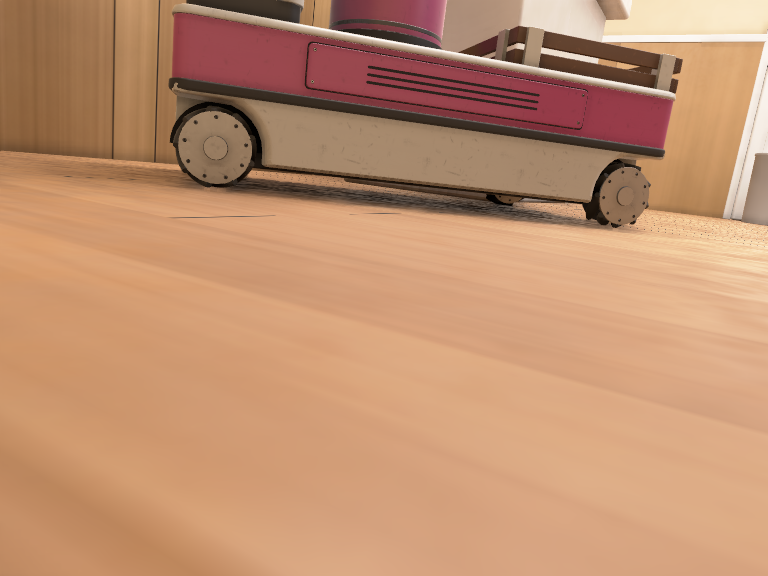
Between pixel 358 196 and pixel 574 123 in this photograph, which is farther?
pixel 358 196

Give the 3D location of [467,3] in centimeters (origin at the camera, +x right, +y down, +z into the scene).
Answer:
(23.2, -79.0, 155.8)

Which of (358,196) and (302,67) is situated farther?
(358,196)

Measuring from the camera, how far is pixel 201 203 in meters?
0.599

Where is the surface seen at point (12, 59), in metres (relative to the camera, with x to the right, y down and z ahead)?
(-0.804, -0.494, 1.214)

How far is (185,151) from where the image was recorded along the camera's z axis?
32.43 inches

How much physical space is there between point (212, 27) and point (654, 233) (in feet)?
2.655

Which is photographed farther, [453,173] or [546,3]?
[546,3]

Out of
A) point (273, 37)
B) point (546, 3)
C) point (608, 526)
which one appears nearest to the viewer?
point (608, 526)

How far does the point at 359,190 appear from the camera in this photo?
4.417ft

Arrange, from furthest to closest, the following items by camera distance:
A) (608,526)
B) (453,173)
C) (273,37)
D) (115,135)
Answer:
(115,135)
(453,173)
(273,37)
(608,526)

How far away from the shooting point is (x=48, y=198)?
48.7 cm

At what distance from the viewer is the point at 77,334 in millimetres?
168

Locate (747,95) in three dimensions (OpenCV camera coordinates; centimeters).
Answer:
(195.2, -103.4, 301.3)

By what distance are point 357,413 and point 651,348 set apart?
0.484ft

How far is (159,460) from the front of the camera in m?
0.107

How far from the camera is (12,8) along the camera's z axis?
119.5cm

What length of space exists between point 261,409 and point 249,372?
0.024 metres

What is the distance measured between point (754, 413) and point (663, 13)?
369.9cm

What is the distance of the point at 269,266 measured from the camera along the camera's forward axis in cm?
30.5

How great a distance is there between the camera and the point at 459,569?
87mm

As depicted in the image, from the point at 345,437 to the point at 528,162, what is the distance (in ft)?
2.956

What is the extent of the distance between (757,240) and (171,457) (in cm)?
138.0
